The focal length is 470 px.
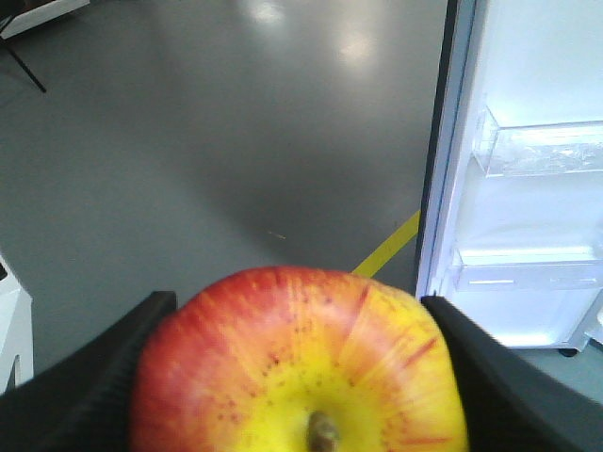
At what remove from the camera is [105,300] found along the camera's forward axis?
1412 millimetres

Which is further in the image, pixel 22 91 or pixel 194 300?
pixel 22 91

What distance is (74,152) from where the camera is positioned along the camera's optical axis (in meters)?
1.97

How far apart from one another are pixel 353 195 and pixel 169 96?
111.5cm

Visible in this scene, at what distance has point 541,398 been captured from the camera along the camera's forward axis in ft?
0.24

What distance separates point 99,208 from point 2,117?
0.96 metres

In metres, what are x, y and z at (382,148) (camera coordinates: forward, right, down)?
(1.795, 0.314, -0.240)

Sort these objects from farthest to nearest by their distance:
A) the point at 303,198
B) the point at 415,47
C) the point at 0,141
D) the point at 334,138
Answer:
1. the point at 415,47
2. the point at 0,141
3. the point at 334,138
4. the point at 303,198

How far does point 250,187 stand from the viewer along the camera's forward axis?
1710 millimetres

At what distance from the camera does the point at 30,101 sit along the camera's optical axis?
2297 millimetres

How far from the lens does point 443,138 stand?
67.8 centimetres

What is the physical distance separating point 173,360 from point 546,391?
0.07 meters

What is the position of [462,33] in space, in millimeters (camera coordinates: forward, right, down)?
(562, 192, -212)

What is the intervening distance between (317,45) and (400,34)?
0.43 meters

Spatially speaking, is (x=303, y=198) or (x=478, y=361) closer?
(x=478, y=361)

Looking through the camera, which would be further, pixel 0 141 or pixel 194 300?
pixel 0 141

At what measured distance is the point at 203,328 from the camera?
90 mm

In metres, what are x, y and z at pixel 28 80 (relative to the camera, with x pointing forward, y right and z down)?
(2.453, -1.425, -0.680)

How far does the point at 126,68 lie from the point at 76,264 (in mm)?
1323

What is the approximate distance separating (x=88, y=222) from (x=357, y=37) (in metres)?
1.64

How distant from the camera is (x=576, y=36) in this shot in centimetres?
56.7

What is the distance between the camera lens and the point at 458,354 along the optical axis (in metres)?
0.09

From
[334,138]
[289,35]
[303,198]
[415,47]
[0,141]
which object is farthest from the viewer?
[289,35]
